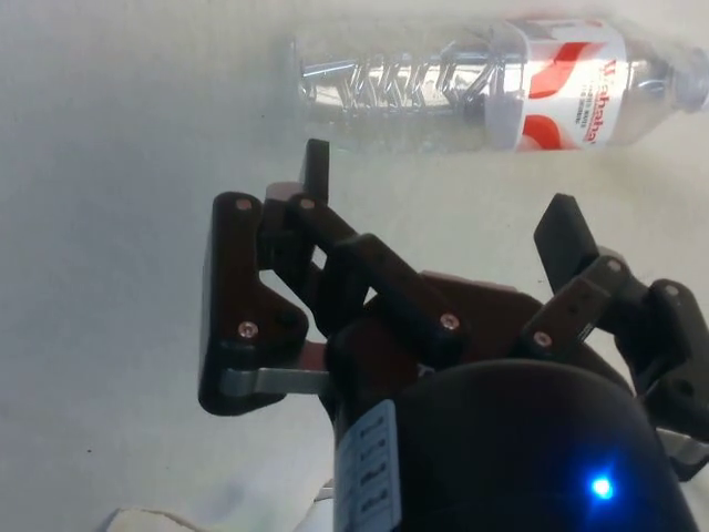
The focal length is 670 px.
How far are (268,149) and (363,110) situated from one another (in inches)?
2.70

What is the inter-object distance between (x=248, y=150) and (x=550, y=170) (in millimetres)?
186

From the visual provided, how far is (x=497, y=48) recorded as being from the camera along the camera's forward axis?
31.8 centimetres

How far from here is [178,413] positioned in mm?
537

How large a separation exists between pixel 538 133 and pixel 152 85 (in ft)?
0.668

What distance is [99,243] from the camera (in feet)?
1.394

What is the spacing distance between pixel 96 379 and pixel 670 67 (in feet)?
1.401

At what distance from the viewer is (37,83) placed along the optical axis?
357 millimetres

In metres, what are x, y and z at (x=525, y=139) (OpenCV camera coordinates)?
(0.083, -0.068, 0.332)

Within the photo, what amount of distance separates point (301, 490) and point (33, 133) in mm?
389

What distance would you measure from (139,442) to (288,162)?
0.290 meters

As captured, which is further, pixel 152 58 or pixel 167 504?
pixel 167 504

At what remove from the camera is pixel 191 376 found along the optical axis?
0.511 m

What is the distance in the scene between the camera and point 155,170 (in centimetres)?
39.5

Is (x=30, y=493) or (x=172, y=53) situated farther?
(x=30, y=493)

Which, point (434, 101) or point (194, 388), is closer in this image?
point (434, 101)

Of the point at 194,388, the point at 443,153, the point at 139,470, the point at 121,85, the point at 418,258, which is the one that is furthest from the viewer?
the point at 139,470

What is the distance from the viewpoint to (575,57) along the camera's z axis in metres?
0.316

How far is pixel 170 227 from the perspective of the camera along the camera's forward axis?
42.3 centimetres

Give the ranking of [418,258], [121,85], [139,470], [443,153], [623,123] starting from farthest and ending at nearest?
[139,470] → [418,258] → [443,153] → [121,85] → [623,123]

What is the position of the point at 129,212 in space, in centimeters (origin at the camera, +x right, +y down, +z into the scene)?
(-13.9, -4.0, 41.3)

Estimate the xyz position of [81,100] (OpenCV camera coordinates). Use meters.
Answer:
(-0.148, -0.095, 0.365)

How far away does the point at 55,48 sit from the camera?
1.134 ft
